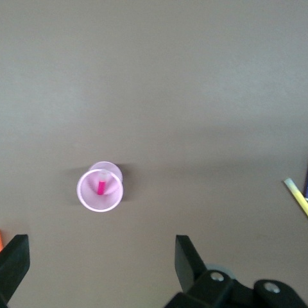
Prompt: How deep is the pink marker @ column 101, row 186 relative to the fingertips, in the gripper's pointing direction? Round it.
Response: Looks like 41 centimetres.

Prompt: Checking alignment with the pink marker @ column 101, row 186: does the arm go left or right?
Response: Looks like left.

